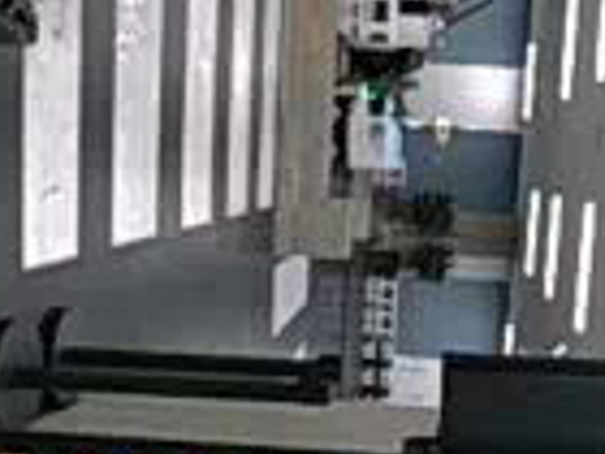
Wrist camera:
Input: Say the depth of the spot at pixel (399, 300). No need to be exact.
Output: From the viewpoint of this photo, the spot at pixel (399, 300) is 11.0 meters away.
Input: Say the depth of the spot at pixel (131, 84). No need to be exact.
Output: From the viewpoint of this photo, the spot at pixel (131, 84) is 3.6 meters away.
Input: Say the depth of the spot at pixel (546, 188). No need to be exact.
Output: From the viewpoint of this photo, the spot at pixel (546, 188) is 9.7 meters away.
Input: Say the depth of the spot at pixel (572, 75). No need to be exact.
Output: From the viewpoint of this photo, the spot at pixel (572, 75) is 9.0 meters away.
Input: Say the depth of the spot at pixel (451, 309). No need to be exact.
Output: From the viewpoint of this photo, the spot at pixel (451, 309) is 10.9 meters away.
Input: Say the depth of the spot at pixel (529, 54). No need to be exact.
Output: From the viewpoint of this photo, the spot at pixel (529, 54) is 10.6 meters away.
